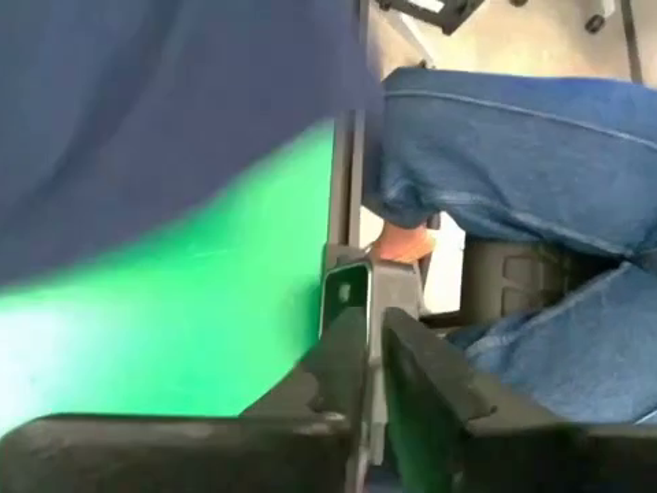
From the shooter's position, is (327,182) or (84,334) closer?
(84,334)

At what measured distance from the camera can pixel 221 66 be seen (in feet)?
0.772

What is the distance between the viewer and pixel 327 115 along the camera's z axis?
0.853 ft

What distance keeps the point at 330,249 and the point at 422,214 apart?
33.6 centimetres

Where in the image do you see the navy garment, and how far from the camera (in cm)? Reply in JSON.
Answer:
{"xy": [84, 125], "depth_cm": 19.9}

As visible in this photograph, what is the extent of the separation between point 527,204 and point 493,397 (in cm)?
47.5

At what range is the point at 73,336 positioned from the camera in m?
0.184

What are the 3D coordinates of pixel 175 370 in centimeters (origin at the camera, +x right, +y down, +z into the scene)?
(-6.9, 5.6, 19.7)

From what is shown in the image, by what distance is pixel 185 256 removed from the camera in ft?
0.691

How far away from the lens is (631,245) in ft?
1.672

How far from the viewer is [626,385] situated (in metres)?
0.408

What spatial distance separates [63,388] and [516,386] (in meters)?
0.373

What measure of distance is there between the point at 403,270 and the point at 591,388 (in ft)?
1.049

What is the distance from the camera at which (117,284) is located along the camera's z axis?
19.5cm

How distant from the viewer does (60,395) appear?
0.582 feet

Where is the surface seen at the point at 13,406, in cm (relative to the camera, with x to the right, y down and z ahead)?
(-12.5, 6.3, 17.0)

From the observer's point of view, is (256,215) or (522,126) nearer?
(256,215)
